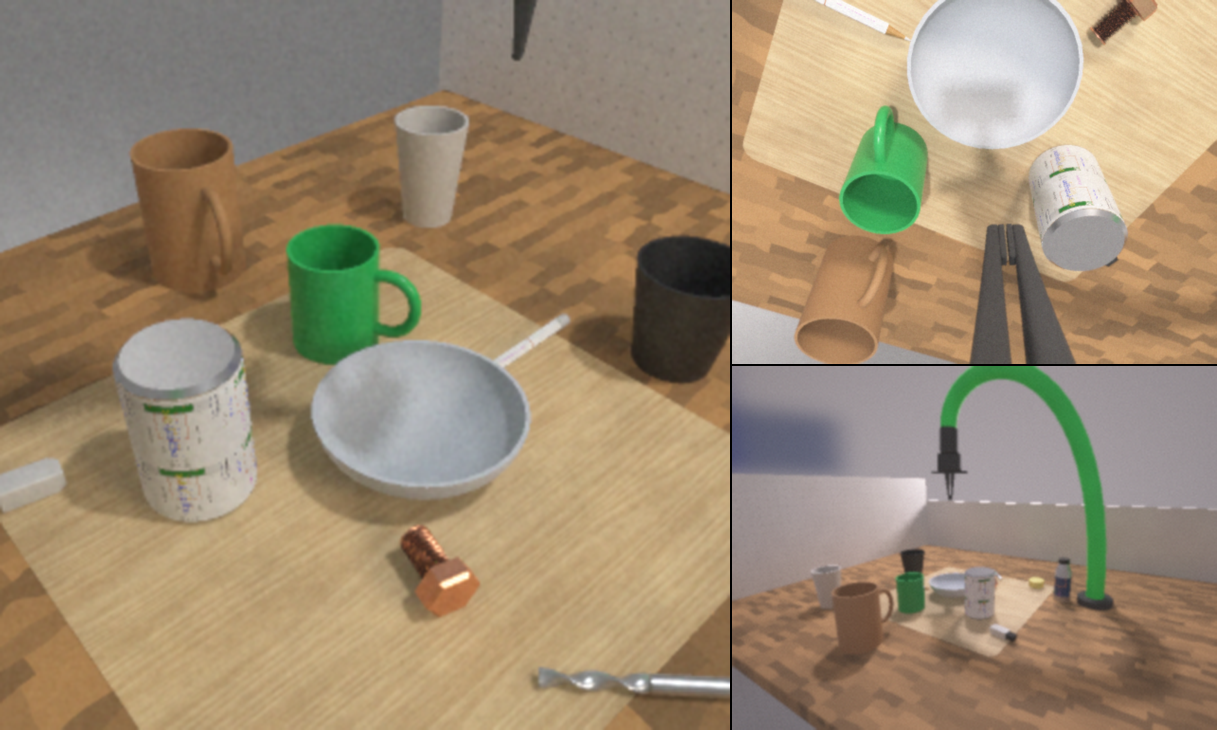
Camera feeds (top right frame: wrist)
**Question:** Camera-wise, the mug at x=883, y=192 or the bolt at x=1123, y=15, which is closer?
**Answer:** the bolt

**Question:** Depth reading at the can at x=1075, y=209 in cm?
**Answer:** 35.3 centimetres

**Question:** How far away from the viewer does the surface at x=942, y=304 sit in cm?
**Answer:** 58.6 centimetres

